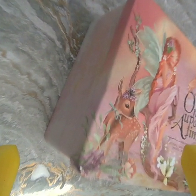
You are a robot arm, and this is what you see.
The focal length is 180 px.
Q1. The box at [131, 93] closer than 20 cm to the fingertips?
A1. yes

